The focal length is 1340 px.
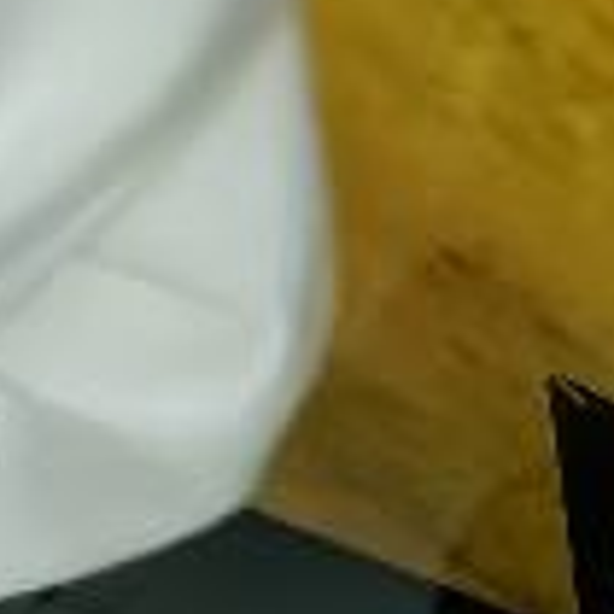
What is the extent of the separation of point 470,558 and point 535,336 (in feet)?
0.12

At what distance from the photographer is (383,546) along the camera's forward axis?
0.17 meters

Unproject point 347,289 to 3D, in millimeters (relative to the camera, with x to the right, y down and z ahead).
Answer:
(5, -2, 171)

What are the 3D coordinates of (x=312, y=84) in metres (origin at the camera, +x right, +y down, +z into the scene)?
(0.001, -0.026, 0.159)

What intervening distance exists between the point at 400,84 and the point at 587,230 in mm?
27

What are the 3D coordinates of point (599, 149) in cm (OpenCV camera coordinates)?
(3.1, -1.7, 14.6)

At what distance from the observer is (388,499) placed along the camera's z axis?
0.18 meters

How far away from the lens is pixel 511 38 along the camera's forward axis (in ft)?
0.47

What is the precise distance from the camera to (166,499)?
0.18m

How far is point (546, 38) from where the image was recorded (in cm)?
14.2

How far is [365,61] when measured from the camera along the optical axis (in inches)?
6.05

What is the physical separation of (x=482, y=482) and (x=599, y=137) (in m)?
0.05

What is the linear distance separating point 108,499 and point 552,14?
0.346 ft

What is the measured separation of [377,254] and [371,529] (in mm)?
35

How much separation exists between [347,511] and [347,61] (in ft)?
0.20

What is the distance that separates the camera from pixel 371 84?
6.09 inches

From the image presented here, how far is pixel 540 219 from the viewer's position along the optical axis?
153 millimetres

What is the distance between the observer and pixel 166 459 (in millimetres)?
199
